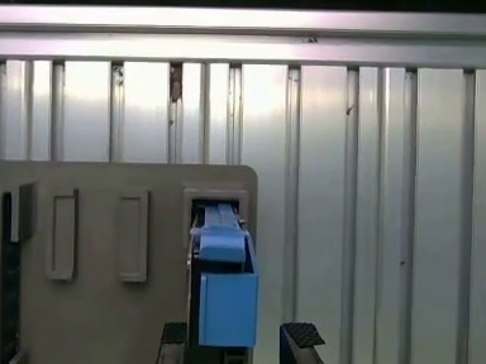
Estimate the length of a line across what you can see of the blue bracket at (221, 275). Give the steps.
Physical span ≈ 2.1 cm
Opposite edges: (200, 277), (257, 274)
Apparent span = sqrt((257 - 200)^2 + (277 - 274)^2) = 57 px
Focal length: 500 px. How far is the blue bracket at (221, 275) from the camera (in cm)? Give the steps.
Distance from the camera = focal length * physical span / apparent span = 500 * 2.1 / 57 = 18.4 cm
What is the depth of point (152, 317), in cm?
33.1
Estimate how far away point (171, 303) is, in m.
0.330
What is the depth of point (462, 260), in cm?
34.2
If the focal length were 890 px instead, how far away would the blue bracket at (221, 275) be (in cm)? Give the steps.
Distance from the camera = focal length * physical span / apparent span = 890 * 2.1 / 57 = 32.8 cm
